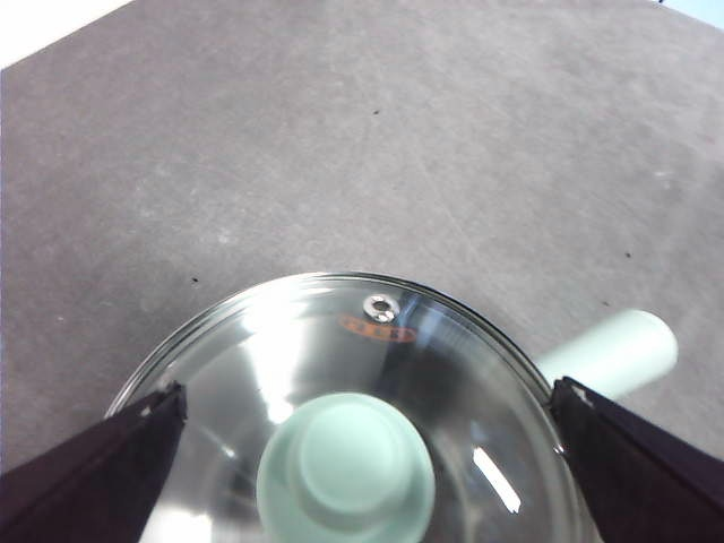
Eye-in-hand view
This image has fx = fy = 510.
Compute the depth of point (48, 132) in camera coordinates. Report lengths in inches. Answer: Around 16.6 in
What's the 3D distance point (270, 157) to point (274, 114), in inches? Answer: Around 2.0 in
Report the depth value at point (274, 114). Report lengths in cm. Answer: Around 45.3 cm
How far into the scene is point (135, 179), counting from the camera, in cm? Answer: Around 40.2 cm
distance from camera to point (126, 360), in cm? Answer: Around 32.4 cm
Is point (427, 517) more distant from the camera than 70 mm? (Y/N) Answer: Y
